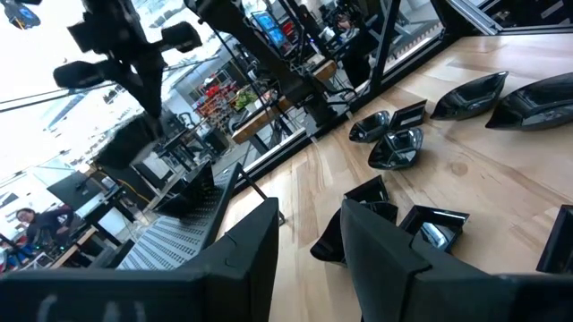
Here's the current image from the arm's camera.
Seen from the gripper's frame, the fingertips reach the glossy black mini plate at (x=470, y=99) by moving 243 millimetres right, 3 millimetres up and 314 millimetres forward.
